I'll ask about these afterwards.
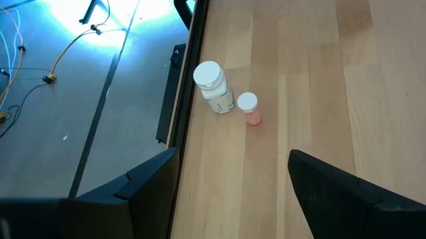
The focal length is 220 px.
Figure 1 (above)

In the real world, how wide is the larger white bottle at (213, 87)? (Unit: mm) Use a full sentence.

The width across the larger white bottle at (213, 87) works out to 39 mm.

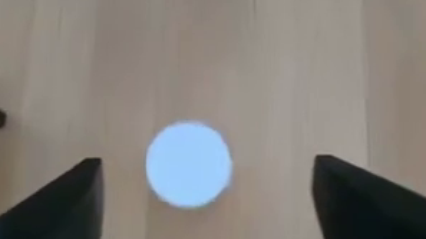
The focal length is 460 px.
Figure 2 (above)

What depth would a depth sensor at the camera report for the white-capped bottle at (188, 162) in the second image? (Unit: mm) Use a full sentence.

In camera coordinates, the white-capped bottle at (188, 162) in the second image has a depth of 242 mm.

